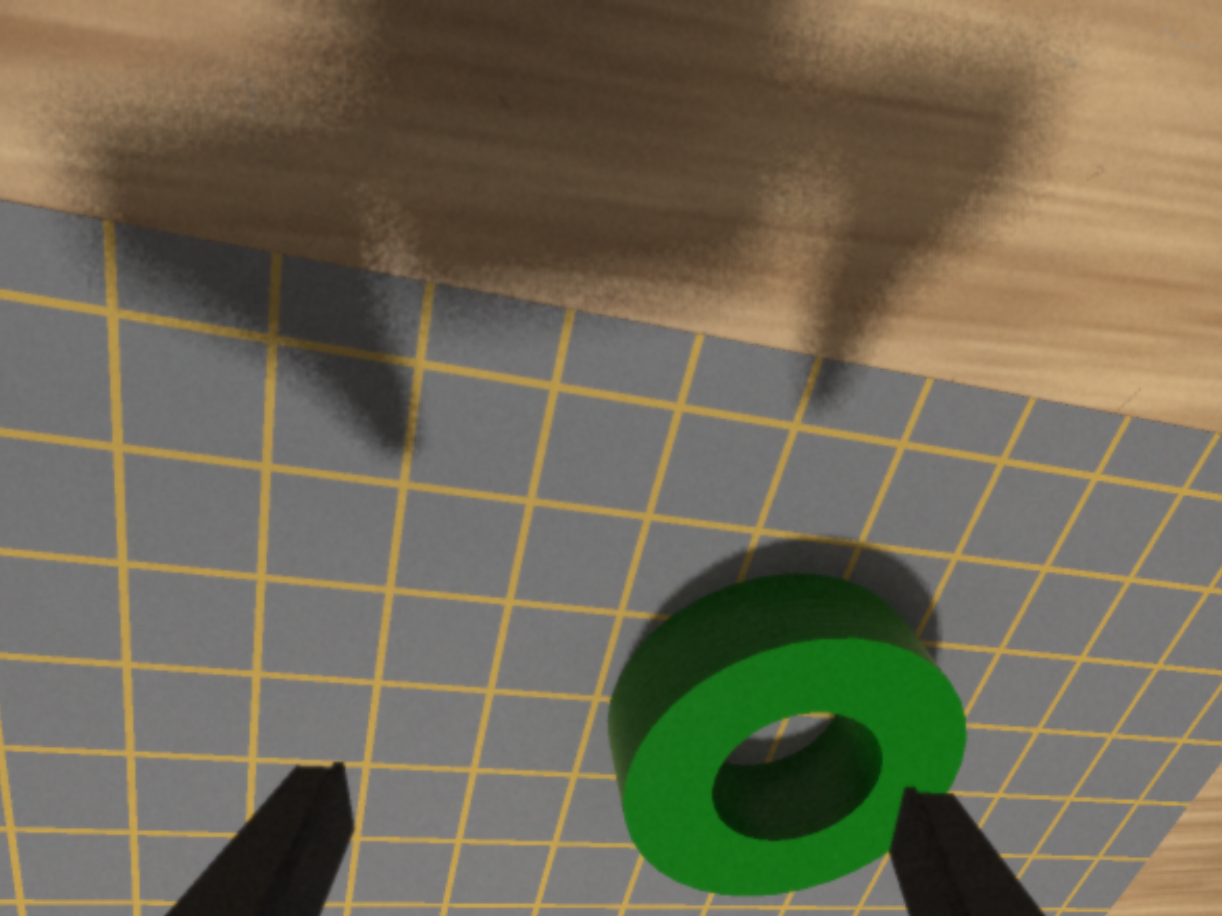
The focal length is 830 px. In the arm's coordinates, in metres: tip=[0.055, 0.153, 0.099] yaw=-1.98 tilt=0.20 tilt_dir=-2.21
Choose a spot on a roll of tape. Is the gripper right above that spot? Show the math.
Roll of tape: at (760, 679)
Going straight down, the gripper lands at: (567, 535)
Gap right in the image: about 0.030 m
Gap up in the image: about -0.019 m
Image right, in the arm's axes = (cos(yaw), sin(yaw)) = (cos(-1.98), sin(-1.98)) = (-0.398, -0.917)
Image up, in the arm's axes = (-sin(yaw), cos(yaw)) = (0.917, -0.398)
Move = gap right * image right + gap up * image up = 0.030 * (-0.398, -0.917) + (-0.019) * (0.917, -0.398) = (-0.029, -0.020) m
Goal = tip + move = (0.055, 0.153) + (-0.029, -0.020) = (0.026, 0.133) m
Distance to move = sqrt((-0.029)^2 + (-0.020)^2) = 0.035 m
Lined up (within 0.02 m)? 0.035 >= 0.02, so no
